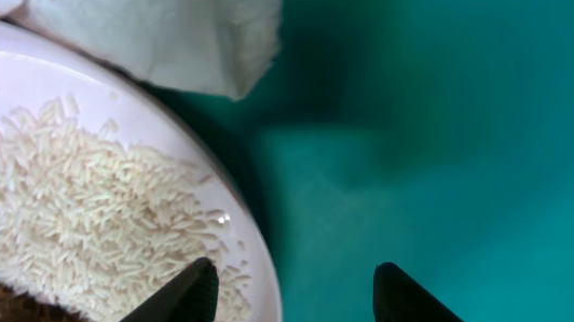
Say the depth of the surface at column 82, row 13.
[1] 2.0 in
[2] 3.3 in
[2] 3.3 in
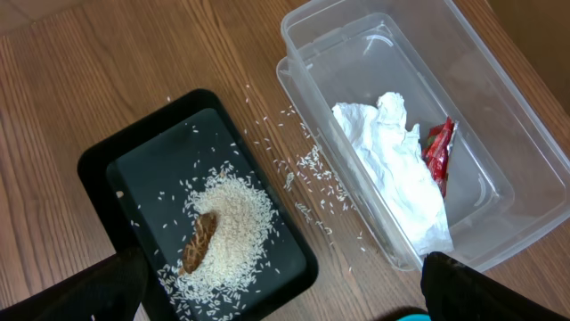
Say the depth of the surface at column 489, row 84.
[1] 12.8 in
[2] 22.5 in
[1] 12.8 in
